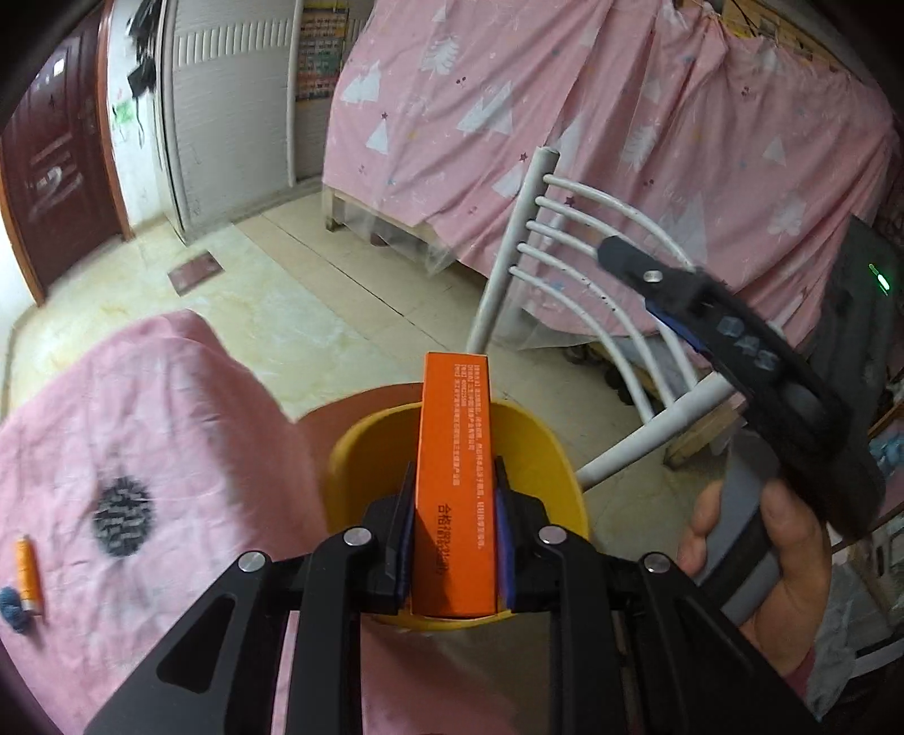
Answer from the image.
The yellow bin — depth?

36.5 centimeters

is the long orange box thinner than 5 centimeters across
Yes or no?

yes

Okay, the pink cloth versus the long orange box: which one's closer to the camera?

the long orange box

